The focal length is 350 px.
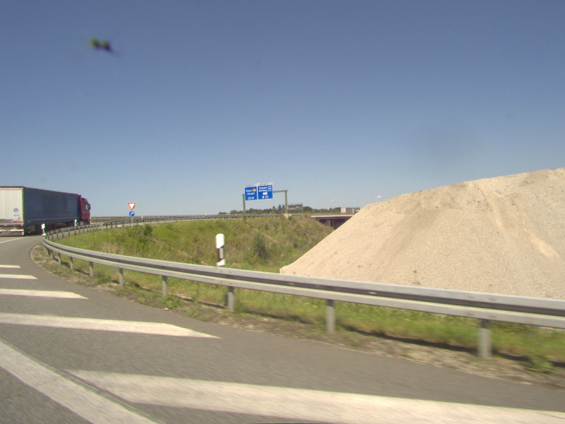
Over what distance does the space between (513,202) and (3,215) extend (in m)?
41.2

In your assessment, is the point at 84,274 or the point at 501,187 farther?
the point at 501,187

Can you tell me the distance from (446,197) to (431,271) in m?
9.51

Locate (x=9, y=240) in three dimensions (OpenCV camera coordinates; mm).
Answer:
(-18983, 1896, 24508)

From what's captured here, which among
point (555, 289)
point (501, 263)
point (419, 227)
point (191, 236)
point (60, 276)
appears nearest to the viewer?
point (60, 276)

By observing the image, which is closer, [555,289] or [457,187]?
[555,289]

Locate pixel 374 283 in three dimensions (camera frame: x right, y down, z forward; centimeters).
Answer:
(691, 516, 2564)

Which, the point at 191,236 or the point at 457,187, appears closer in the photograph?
the point at 457,187

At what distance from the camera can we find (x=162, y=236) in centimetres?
4685

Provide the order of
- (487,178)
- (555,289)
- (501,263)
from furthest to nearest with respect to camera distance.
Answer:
(487,178), (501,263), (555,289)

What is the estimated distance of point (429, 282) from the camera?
23427 mm

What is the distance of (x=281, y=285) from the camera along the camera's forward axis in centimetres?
3192

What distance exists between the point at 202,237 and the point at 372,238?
1308 inches

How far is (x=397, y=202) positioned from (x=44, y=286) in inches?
1243

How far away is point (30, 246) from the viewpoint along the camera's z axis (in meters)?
20.5

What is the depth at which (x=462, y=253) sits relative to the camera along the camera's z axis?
24432 mm

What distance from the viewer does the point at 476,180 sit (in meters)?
30.9

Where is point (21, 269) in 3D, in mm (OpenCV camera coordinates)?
(-8415, 1794, 11331)

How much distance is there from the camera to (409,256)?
26.3 meters

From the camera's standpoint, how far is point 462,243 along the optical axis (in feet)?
82.6

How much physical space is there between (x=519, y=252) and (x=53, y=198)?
40876 millimetres

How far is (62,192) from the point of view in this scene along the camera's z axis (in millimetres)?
37425

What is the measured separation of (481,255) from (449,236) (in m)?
2.88
